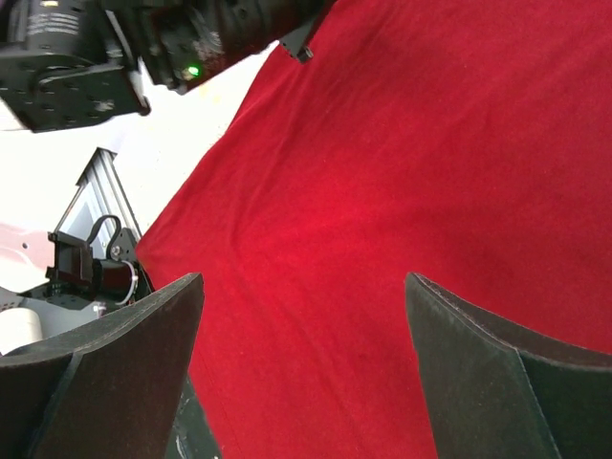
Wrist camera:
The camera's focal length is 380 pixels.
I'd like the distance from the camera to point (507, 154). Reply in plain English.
The camera is separated from point (507, 154) by 29.6 cm.
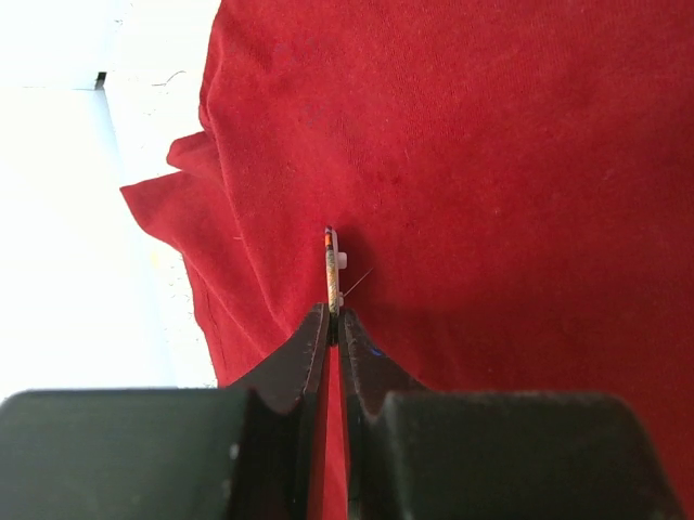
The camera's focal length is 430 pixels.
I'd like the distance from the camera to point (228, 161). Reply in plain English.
The camera is separated from point (228, 161) by 19.1 cm.
